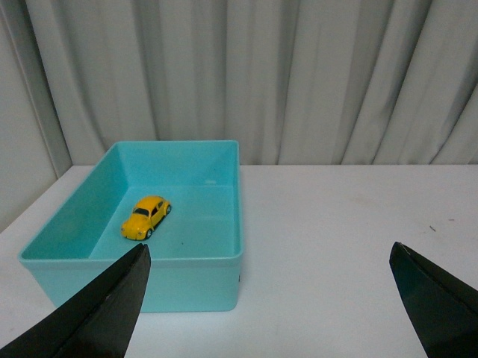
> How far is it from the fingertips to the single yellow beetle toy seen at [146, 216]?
39.5 cm
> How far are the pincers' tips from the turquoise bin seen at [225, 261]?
20.5 cm
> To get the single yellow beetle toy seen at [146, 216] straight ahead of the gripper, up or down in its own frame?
down
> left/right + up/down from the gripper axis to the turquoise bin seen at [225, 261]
2.2 cm left / 14.7 cm down
